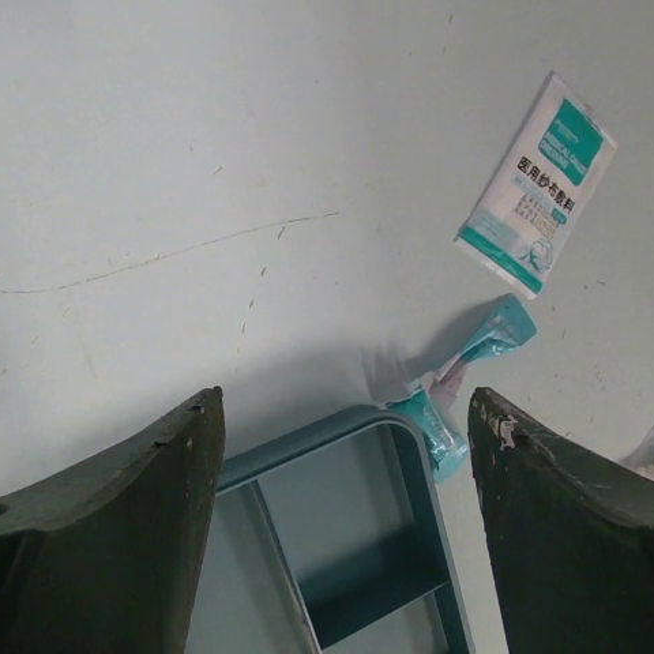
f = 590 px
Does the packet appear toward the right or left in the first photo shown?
right
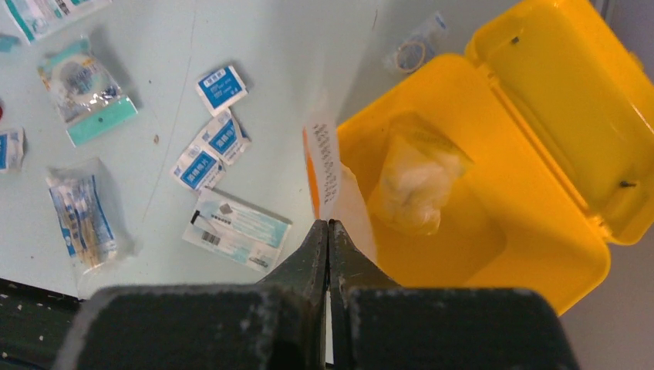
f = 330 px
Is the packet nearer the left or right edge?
left
